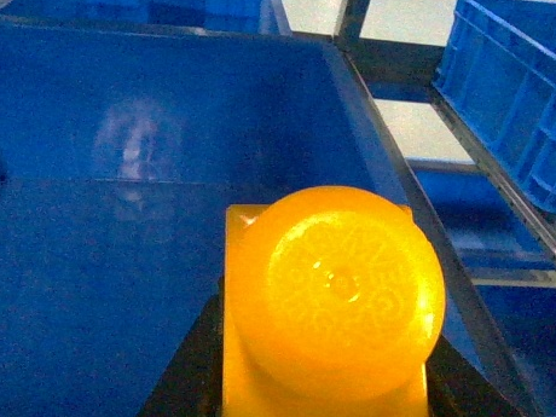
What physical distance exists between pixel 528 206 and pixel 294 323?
68.1cm

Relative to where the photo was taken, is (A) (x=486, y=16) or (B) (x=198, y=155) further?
(A) (x=486, y=16)

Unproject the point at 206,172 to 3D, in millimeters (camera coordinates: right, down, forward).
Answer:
(-78, -39, 525)

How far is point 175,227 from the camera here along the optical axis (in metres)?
0.484

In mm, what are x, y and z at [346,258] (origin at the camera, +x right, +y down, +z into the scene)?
(9, 7, 66)

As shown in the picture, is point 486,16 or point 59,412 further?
point 486,16

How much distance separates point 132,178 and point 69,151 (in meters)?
0.069

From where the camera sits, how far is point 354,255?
66 mm

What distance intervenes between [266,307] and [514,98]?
0.713m

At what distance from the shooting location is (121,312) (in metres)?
0.406

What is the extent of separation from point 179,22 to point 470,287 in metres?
0.648

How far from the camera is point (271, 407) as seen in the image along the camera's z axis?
0.229 ft

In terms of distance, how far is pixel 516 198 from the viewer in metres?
0.679

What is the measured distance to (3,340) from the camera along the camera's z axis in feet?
1.221

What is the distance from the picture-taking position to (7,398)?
1.121 ft

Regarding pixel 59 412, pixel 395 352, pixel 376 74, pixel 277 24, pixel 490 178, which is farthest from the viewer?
pixel 376 74

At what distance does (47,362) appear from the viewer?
14.40 inches

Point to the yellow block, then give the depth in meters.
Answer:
[328, 329], 0.063 meters
